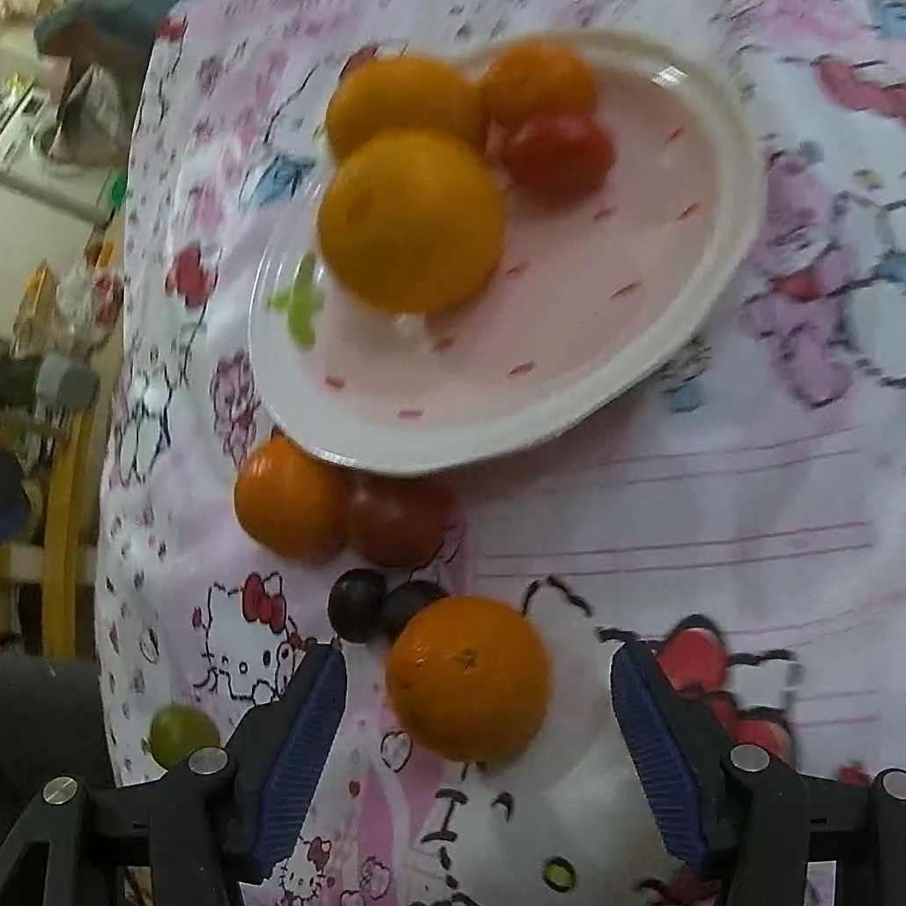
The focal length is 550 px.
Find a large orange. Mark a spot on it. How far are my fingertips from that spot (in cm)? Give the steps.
Where the fingertips would meet: at (482, 666), depth: about 12.9 cm
Large orange: at (467, 667), depth: about 12.6 cm
Forward = object depth - fingertip depth = 12.6 - 12.9 = -0.3 cm
Right of the fingertips: about -0.4 cm
Down from the fingertips: about -0.1 cm
Total distance = sqrt(forward^2 + right^2 + down^2) = sqrt((-0.3)^2 + (-0.4)^2 + (-0.1)^2) = 0.5 cm
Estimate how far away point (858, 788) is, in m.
0.065
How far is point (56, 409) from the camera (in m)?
1.420
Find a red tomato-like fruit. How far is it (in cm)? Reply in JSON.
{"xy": [555, 158], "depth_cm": 14.6}
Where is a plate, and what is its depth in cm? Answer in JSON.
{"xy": [599, 289], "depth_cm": 15.4}
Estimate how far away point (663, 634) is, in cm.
13.0
